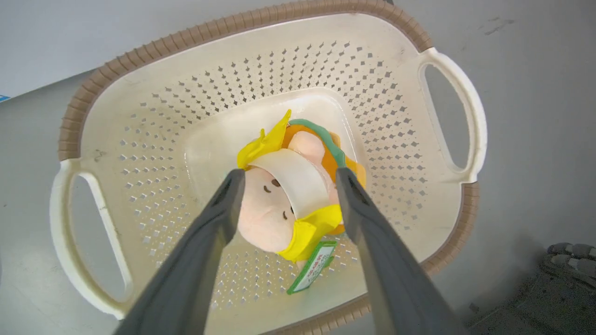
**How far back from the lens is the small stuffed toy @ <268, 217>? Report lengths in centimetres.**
approximately 17.9 centimetres

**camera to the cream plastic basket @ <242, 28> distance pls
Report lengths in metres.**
approximately 0.171 metres

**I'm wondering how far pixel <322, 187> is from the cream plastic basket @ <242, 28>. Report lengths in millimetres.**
approximately 144 millimetres

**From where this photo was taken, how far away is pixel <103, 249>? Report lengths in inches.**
approximately 11.4 inches

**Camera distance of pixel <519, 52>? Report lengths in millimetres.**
approximately 375 millimetres

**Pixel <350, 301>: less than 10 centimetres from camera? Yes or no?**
no

